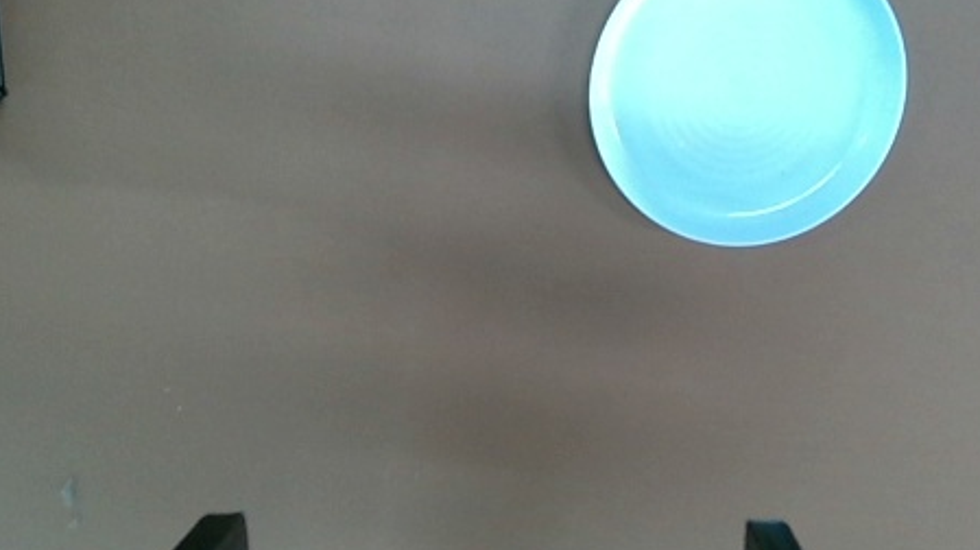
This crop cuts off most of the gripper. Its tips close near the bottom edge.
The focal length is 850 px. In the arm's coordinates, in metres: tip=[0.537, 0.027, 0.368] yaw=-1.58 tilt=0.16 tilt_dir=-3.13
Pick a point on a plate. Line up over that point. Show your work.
Plate: pixel (747, 88)
Going straight down, the gripper lands at: (533, 167)
Gap right in the picture ≈ 0.129 m
Gap up in the picture ≈ 0.047 m
Picture right, in the arm's axes = (cos(yaw), sin(yaw)) = (cos(-1.58), sin(-1.58)) = (-0.009, -1.000)
Picture up, in the arm's axes = (-sin(yaw), cos(yaw)) = (1.000, -0.009)
Move = gap right × picture right + gap up × picture up = 0.129 × (-0.009, -1.000) + 0.047 × (1.000, -0.009) = (0.046, -0.129) m
New position = tip + move = (0.537, 0.027) + (0.046, -0.129) = (0.583, -0.102) m
Distance to move = √(0.046² + (-0.129)²) = 0.137 m
Lined up already (within 0.02 m)? 0.137 ≥ 0.02, so no
